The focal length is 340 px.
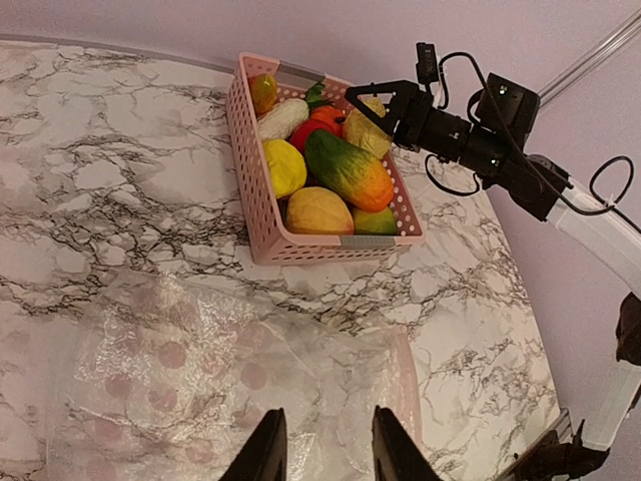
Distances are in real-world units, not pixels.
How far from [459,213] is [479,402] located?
1.262 ft

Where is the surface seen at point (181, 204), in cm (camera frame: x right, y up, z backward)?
(-15.9, 4.7, -34.8)

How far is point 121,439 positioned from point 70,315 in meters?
0.116

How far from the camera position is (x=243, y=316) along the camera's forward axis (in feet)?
1.082

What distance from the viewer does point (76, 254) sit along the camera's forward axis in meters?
0.260

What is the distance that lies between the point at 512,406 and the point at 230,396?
49.3cm

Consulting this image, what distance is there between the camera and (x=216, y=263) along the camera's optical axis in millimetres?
341

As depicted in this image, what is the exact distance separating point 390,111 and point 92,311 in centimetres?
36.5

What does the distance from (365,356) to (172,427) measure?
0.230 metres

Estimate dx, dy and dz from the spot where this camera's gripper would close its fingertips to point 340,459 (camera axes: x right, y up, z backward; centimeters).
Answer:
(1.3, -16.9, -21.4)

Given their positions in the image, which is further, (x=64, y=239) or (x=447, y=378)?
(x=447, y=378)

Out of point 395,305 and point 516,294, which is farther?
point 516,294

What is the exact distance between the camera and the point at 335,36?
19.99 inches

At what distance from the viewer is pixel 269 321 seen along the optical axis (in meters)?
0.343

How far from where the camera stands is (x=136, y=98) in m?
0.373

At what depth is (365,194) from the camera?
367 mm

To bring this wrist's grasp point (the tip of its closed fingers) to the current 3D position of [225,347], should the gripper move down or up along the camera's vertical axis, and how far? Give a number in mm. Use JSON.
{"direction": "down", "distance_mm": 42}

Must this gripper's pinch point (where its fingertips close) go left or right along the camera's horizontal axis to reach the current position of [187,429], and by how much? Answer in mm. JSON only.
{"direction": "left", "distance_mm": 122}

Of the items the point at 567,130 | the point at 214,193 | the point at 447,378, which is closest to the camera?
the point at 214,193

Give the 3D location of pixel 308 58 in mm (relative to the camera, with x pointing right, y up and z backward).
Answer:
(-32, 337, -541)

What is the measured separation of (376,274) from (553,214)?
0.244m

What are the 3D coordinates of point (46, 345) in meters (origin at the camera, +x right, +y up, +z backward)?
(-0.239, -0.083, -0.212)

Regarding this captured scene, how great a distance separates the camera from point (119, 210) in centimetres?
30.4

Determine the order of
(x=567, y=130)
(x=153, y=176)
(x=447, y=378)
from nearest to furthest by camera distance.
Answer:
(x=153, y=176), (x=447, y=378), (x=567, y=130)

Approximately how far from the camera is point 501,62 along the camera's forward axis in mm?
603

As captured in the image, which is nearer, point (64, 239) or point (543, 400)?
point (64, 239)

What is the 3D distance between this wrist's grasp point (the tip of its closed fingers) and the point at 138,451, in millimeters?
233
